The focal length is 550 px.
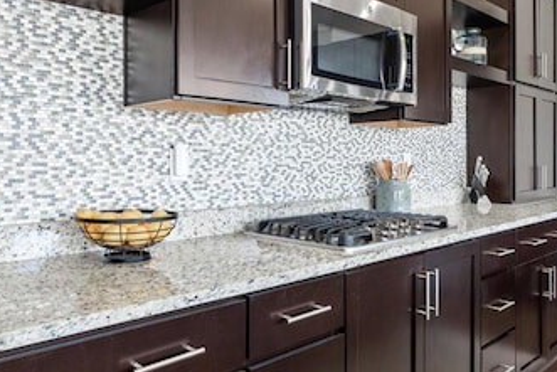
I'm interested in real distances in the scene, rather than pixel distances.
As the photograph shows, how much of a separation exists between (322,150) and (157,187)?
94 cm

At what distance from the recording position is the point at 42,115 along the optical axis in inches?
63.4

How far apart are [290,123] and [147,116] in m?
0.74

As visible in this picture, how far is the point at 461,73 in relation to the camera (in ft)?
9.85

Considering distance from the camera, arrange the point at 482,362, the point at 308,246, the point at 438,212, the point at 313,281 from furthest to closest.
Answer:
the point at 438,212
the point at 482,362
the point at 308,246
the point at 313,281

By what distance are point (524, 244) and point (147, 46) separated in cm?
201

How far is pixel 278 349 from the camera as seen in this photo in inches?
57.0

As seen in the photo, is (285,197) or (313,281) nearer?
(313,281)

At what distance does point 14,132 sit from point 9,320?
71cm

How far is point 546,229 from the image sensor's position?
294 cm

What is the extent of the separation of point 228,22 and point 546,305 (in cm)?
228

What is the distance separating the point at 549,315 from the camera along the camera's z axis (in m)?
2.97

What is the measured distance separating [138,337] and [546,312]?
2469 millimetres

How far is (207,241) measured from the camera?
77.1 inches

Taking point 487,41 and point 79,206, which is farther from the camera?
point 487,41

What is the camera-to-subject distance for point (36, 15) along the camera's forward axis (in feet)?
5.23

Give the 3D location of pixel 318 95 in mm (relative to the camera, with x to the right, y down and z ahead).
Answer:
(142, -321, 1942)

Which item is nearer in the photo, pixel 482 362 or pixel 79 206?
pixel 79 206

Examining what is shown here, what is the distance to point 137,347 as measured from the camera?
45.2 inches

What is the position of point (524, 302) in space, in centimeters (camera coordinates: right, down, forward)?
(119, 56, 271)

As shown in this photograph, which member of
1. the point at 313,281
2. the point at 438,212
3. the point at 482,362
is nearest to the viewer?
the point at 313,281

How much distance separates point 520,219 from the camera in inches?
105

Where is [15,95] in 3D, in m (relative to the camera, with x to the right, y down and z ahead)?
(-0.74, -0.26, 1.55)
